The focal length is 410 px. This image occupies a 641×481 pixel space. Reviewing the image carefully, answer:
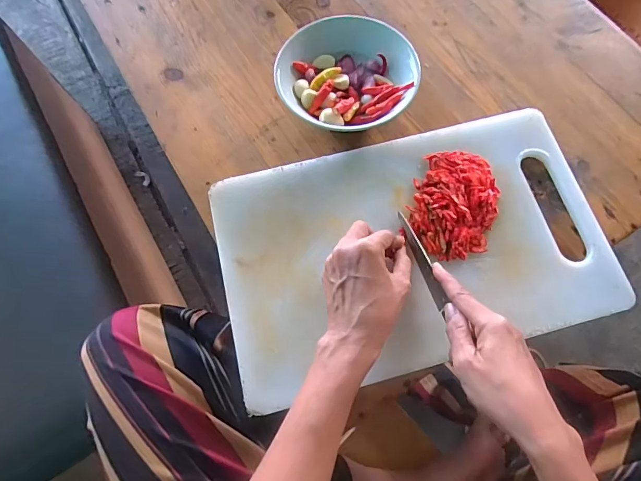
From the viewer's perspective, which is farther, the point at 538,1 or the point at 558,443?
the point at 538,1

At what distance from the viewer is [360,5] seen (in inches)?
21.52

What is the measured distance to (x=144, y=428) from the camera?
42.2cm

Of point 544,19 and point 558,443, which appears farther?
point 544,19

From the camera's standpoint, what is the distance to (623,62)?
1.625ft

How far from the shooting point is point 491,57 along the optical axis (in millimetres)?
513

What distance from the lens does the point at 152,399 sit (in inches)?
16.80

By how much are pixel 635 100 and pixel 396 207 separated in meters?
0.332

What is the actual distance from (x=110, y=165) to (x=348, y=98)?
2.784ft

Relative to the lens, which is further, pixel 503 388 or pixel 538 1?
pixel 538 1

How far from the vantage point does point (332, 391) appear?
0.322 metres

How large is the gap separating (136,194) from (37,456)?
62.1 cm

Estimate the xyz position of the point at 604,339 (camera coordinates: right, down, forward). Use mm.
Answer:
(688, 240, 954)

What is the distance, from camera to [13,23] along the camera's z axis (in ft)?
4.286

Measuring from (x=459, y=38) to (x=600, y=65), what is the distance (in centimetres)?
17.8

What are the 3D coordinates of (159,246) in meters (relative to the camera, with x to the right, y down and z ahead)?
(-0.416, 0.016, 1.107)

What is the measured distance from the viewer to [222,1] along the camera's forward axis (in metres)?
0.564

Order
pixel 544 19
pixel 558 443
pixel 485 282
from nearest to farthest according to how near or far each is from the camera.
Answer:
pixel 558 443, pixel 485 282, pixel 544 19

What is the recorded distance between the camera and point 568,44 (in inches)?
20.09

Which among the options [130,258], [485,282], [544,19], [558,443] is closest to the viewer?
[558,443]

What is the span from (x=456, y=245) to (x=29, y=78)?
81.4cm

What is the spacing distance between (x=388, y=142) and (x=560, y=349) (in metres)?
0.854

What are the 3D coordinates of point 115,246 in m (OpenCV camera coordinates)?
(-0.364, 0.011, 0.764)
